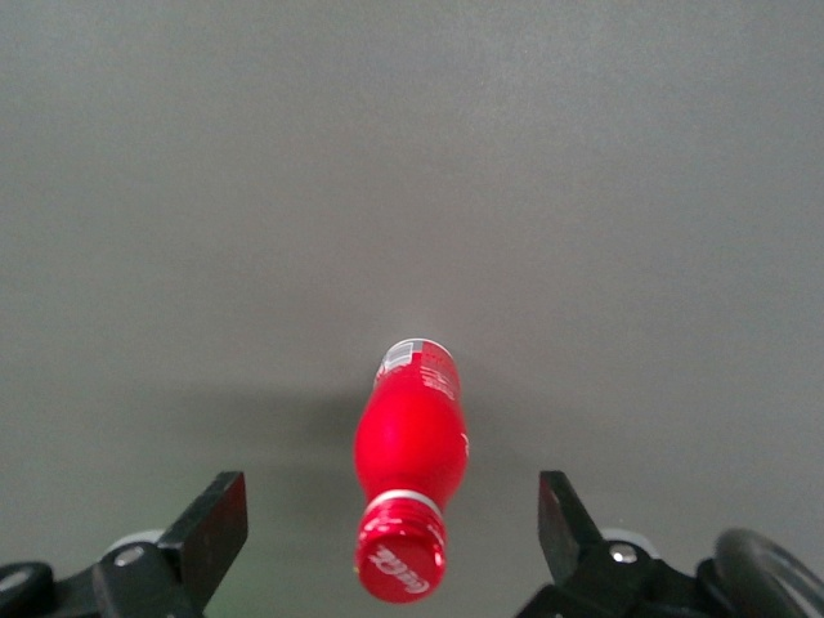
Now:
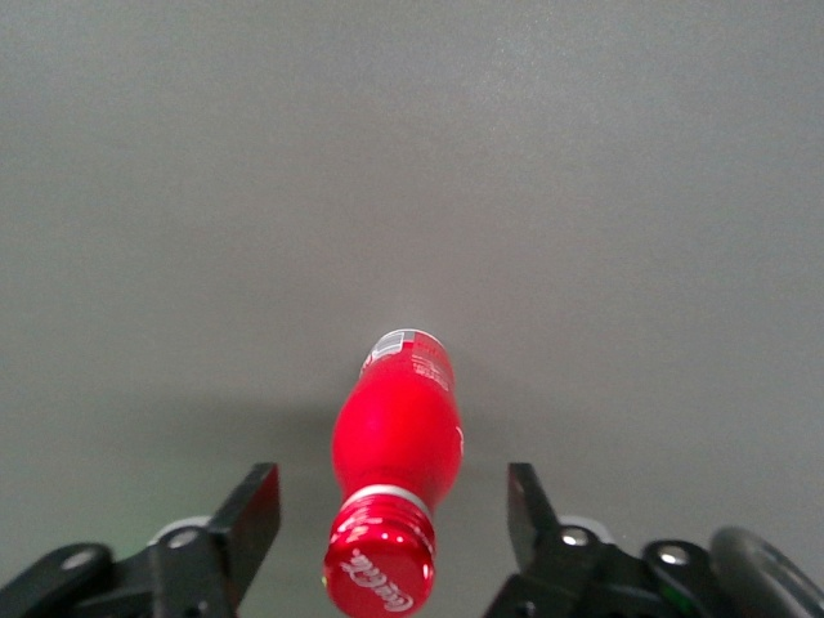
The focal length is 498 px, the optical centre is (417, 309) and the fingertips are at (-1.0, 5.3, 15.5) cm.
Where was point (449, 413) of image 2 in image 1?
[455, 422]
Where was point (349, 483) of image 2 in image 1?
[372, 487]
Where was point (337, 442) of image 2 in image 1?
[359, 449]
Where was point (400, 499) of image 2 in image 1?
[415, 502]
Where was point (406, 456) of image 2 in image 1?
[419, 464]
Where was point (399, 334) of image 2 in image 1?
[409, 344]
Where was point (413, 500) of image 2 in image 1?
[426, 501]
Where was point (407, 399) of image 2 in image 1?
[418, 411]
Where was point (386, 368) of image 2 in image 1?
[398, 381]
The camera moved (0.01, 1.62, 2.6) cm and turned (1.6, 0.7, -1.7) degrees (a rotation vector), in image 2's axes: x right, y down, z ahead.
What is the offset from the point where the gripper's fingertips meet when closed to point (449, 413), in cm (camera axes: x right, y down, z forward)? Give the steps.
Same point in image 1: (455, 422)
Lens distortion: small
Without the rotation = (455, 422) rotated by (-1.6, -0.7, 1.7) degrees = (446, 438)
Disparity in y = 438 - 413 = 25 px
Pixels from centre = 438 - 309 = 129 px
Depth = (focal length * move down - pixels from centre * move ahead) / disparity = (498 * 1.62 - 129 * 2.6) / 25 = (806.76 - 335.4) / 25 = 471.36 / 25 = 18.9 cm
Right of the camera = (x - centre x) * depth / focal length = (449 - 417) * 18.9 / 498 = 1.2 cm
Down from the camera = (y - centre y) * depth / focal length = (413 - 309) * 18.9 / 498 = 3.9 cm
From the fingertips = (right, down, depth) - fingertips = (1.2, 3.9, 18.9) - (-1.0, 5.3, 15.5) = (2.2, -1.4, 3.4) cm
Is that point where the fingertips would close? no
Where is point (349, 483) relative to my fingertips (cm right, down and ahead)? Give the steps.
Same point in image 1: (372, 487)
Lens distortion: small
Without the rotation = (372, 487) rotated by (-1.6, -0.7, 1.7) degrees = (360, 502)
Disparity in y = 502 - 483 = 19 px
Pixels from centre = 502 - 309 = 193 px
Depth = (focal length * move down - pixels from centre * move ahead) / disparity = (498 * 1.62 - 193 * 2.6) / 19 = (806.76 - 501.8) / 19 = 304.96 / 19 = 16.1 cm
Right of the camera = (x - centre x) * depth / focal length = (349 - 417) * 16.1 / 498 = -2.2 cm
Down from the camera = (y - centre y) * depth / focal length = (483 - 309) * 16.1 / 498 = 5.6 cm
From the fingertips = (right, down, depth) - fingertips = (-2.2, 5.6, 16.1) - (-1.0, 5.3, 15.5) = (-1.2, 0.3, 0.6) cm
Is that point where the fingertips would close? maybe
